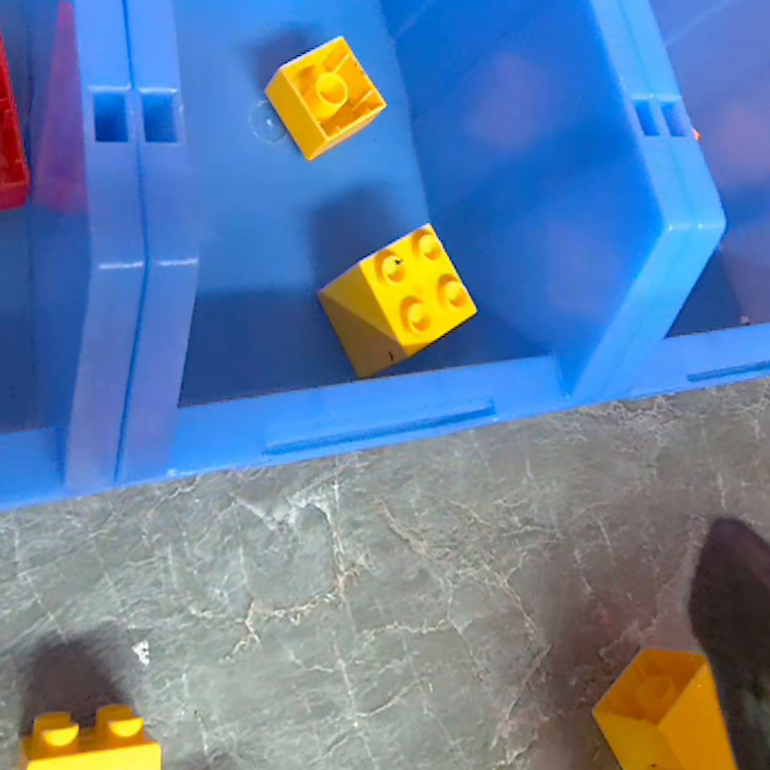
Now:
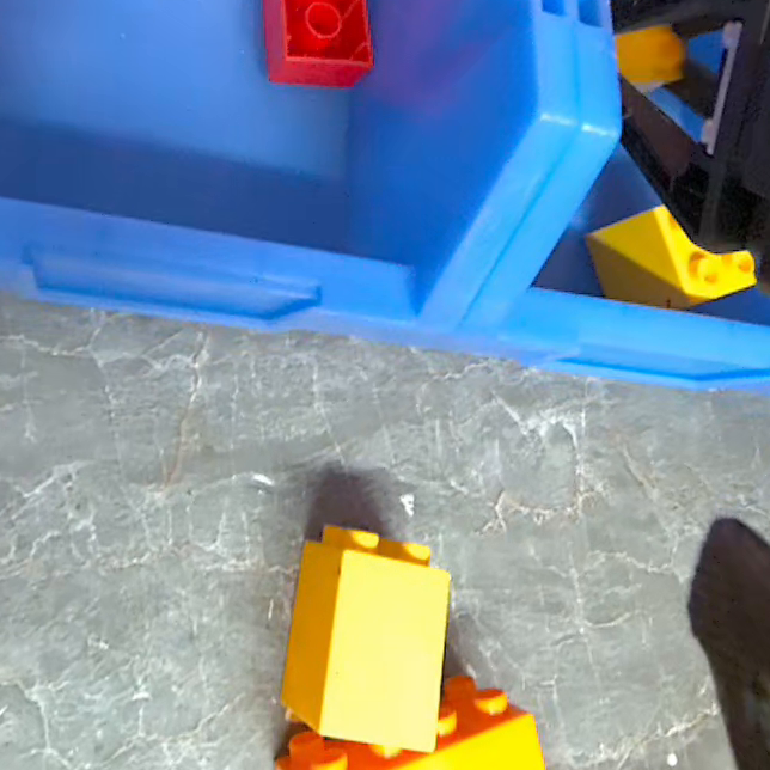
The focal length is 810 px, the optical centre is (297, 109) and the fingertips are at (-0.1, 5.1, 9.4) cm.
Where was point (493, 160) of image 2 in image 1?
[80, 314]
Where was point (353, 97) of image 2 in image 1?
[25, 214]
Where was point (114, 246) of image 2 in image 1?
out of view
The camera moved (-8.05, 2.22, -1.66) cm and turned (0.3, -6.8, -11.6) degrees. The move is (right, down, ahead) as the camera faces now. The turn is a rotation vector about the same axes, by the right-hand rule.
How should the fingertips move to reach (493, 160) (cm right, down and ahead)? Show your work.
Same point in image 1: (80, 314)
Lens distortion: small
With the camera's turn undone = (80, 314) rotated by (-0.3, 6.8, 11.6) degrees = (144, 276)
Disparity in x = 144 - 493 = -349 px
Pixels from centre = 144 - 297 = -153 px
Depth = (focal length × move right - pixels from centre × move ahead) / disparity = (810 × (-8.05) - (-153) × (-1.66)) / (-349) = (-6520.5 - 253.98) / (-349) = -6774.48 / (-349) = 19.4 cm
Right of the camera = (x - centre x) × depth / focal length = (493 - 297) × 19.4 / 810 = 4.7 cm
Down from the camera = (y - centre y) × depth / focal length = (160 - 109) × 19.4 / 810 = 1.2 cm
From the fingertips = (right, down, depth) - fingertips = (4.7, 1.2, 19.4) - (-0.1, 5.1, 9.4) = (4.8, -3.9, 10.0) cm
Would closing now pinch that exact spot? no
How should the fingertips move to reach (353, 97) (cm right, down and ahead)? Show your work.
Same point in image 1: (25, 214)
Lens distortion: small
With the camera's turn undone = (25, 214) rotated by (-0.3, 6.8, 11.6) degrees = (112, 169)
Disparity in x = 112 - 353 = -241 px
Pixels from centre = 112 - 297 = -185 px
Depth = (focal length × move right - pixels from centre × move ahead) / disparity = (810 × (-8.05) - (-185) × (-1.66)) / (-241) = (-6520.5 - 307.1) / (-241) = -6827.6 / (-241) = 28.3 cm
Right of the camera = (x - centre x) × depth / focal length = (353 - 297) × 28.3 / 810 = 2.0 cm
Down from the camera = (y - centre y) × depth / focal length = (97 - 109) × 28.3 / 810 = -0.4 cm
From the fingertips = (right, down, depth) - fingertips = (2.0, -0.4, 28.3) - (-0.1, 5.1, 9.4) = (2.1, -5.5, 18.9) cm
Would closing now pinch that exact spot? no
